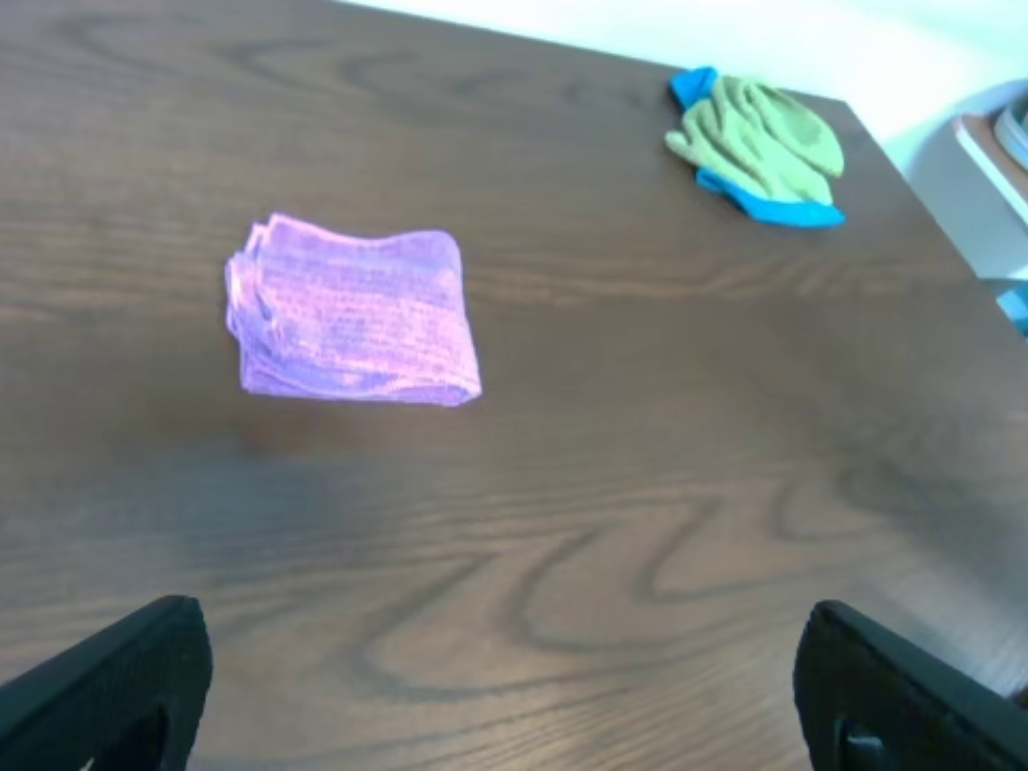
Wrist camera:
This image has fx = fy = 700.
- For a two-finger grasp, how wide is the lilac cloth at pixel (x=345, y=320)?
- 142 millimetres
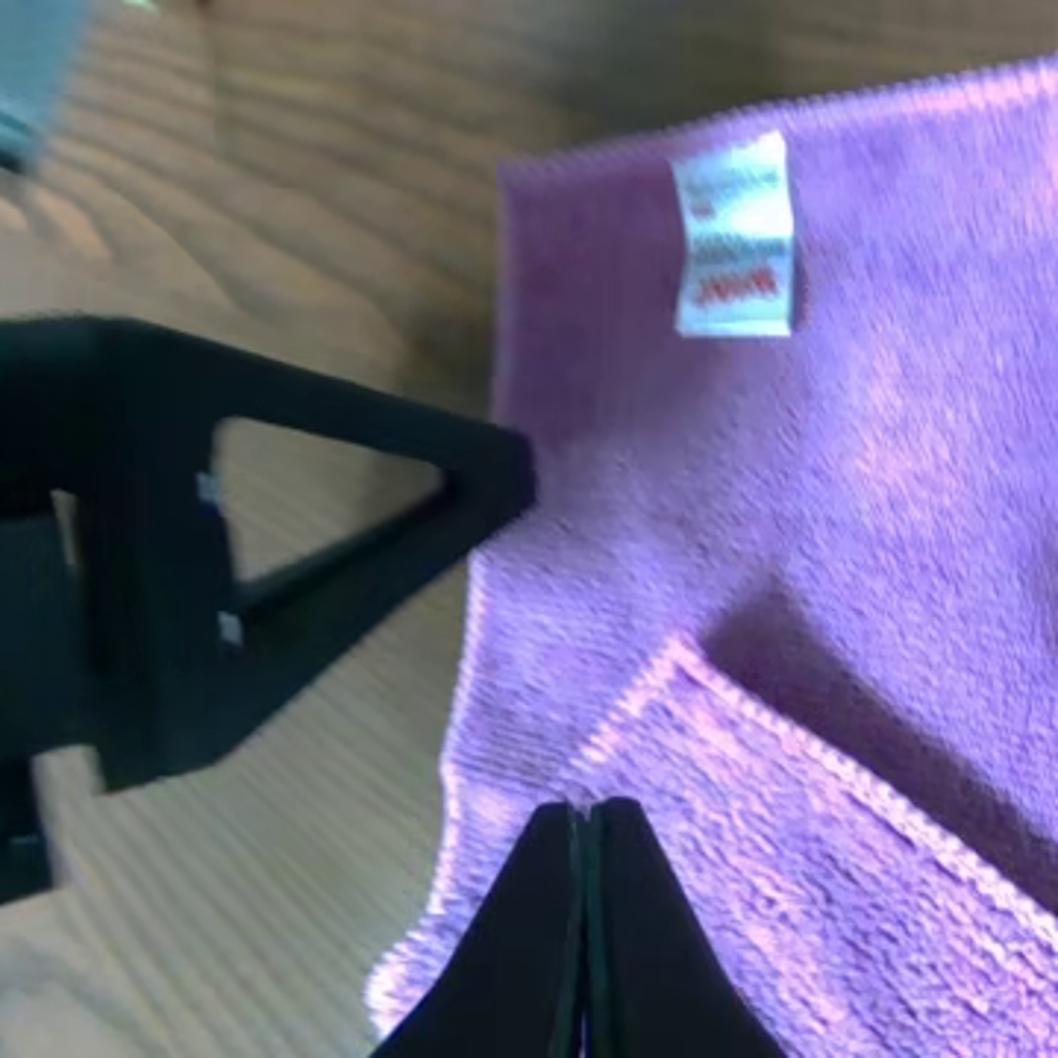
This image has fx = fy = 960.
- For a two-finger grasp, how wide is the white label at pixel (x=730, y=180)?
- 20 millimetres
